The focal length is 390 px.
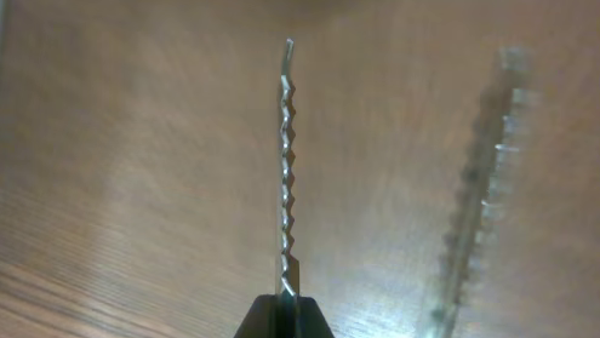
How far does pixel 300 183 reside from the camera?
0.188 meters

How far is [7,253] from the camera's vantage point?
8.22 inches

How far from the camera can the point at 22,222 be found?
205mm

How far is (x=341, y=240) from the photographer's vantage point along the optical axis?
0.190 m

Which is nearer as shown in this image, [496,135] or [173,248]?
[496,135]

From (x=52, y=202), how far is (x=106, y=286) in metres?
0.053

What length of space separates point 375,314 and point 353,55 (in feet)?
0.408

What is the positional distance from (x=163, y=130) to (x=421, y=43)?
127 millimetres

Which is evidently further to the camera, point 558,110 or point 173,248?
point 173,248

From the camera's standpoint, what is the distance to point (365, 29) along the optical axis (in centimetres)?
17.7

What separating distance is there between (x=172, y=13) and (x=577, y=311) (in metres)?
0.234

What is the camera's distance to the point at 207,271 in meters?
0.199

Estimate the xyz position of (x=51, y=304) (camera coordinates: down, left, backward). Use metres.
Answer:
(0.076, 0.139, -0.211)

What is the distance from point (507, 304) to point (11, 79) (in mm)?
269

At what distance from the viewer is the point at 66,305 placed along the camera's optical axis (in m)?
0.210

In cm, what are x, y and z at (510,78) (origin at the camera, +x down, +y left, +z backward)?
(-3.9, -9.1, -17.4)

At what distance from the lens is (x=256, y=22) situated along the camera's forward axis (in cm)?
18.1

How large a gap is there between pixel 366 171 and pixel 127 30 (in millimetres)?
133

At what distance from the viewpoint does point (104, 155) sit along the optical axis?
195 millimetres

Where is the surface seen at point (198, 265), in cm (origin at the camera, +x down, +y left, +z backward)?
(5.0, 5.2, -19.9)
